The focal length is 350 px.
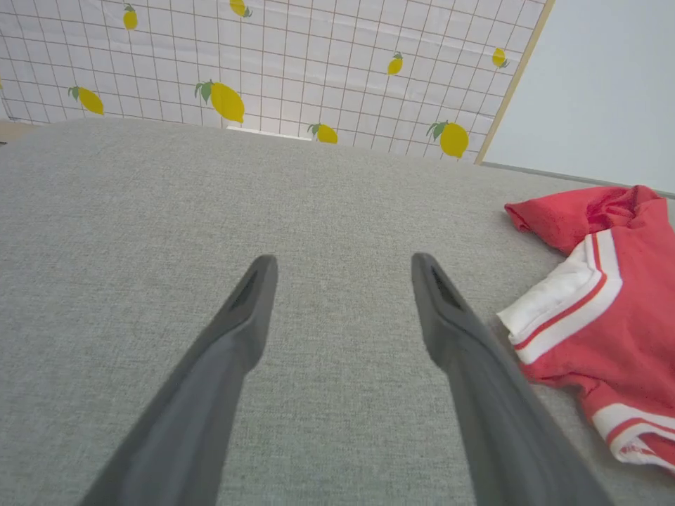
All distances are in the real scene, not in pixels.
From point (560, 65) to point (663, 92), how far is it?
0.335m

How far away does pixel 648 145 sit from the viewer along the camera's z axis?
104.2 cm

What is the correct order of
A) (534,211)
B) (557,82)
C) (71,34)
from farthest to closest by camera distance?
(557,82) > (71,34) > (534,211)

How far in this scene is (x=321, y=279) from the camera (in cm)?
21.4

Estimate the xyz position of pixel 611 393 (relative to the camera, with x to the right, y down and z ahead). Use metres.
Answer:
(0.141, 0.072, 0.179)

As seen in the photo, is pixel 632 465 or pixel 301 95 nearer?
pixel 632 465

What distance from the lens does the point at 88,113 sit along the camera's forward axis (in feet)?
2.547

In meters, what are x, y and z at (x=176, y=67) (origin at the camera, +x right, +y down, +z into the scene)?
(-0.351, -0.405, 0.719)

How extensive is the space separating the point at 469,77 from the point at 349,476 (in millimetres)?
819

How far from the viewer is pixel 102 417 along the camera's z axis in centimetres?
14.1

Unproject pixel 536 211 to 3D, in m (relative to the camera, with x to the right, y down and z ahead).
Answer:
(0.155, -0.033, 0.270)

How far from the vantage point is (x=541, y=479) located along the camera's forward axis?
5.3cm

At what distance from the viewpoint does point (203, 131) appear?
0.358m

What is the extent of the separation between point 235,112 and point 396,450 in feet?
2.637

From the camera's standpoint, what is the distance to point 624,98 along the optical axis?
945mm

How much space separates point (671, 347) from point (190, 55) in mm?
857

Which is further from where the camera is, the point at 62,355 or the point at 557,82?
the point at 557,82

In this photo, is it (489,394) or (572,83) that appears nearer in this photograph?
(489,394)

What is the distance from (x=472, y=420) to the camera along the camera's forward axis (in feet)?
0.228

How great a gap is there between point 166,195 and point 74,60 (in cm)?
73.3

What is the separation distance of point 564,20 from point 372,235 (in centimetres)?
95.5

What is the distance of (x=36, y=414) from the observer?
0.138m

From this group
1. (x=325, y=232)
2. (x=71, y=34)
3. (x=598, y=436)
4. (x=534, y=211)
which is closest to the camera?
(x=598, y=436)
